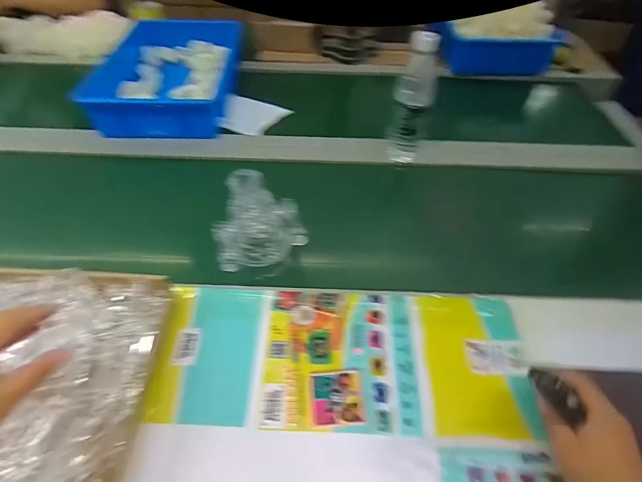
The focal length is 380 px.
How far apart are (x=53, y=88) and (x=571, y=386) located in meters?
1.553

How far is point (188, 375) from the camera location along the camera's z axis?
46.5 centimetres

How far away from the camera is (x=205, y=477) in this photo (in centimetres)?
40.5

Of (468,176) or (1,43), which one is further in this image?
(1,43)

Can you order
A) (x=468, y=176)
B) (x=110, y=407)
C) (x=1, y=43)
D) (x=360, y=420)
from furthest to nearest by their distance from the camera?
(x=1, y=43), (x=468, y=176), (x=360, y=420), (x=110, y=407)

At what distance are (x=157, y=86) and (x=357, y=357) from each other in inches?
30.96

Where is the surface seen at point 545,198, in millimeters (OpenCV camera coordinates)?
(591, -112, 1007)

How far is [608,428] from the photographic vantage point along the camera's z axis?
0.346 m

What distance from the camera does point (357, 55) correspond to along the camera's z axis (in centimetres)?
103.1

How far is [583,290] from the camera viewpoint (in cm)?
90.9

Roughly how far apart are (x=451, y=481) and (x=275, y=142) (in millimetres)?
832

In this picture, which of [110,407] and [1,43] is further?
[1,43]

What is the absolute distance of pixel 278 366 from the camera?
47.2 centimetres

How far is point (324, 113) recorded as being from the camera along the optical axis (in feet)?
4.718

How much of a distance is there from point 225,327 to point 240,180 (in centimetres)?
27.1

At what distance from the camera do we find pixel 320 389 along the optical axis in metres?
0.455

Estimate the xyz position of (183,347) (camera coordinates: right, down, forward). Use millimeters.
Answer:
(-175, 135, 486)

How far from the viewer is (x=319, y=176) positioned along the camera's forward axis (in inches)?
39.39

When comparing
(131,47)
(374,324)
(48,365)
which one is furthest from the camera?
(131,47)

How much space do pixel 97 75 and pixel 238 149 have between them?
1.115ft

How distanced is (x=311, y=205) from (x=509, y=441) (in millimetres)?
707

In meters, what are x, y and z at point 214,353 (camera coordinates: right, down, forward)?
(-0.135, 0.142, 0.483)

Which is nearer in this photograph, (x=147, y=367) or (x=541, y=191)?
(x=147, y=367)
